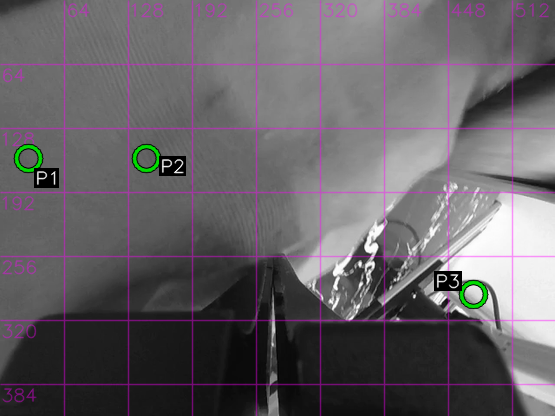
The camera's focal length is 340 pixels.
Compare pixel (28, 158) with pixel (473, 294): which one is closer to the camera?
Pixel (28, 158)
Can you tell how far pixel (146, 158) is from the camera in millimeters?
Roughly 97 mm
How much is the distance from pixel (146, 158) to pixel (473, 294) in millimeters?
Roughly 929 mm
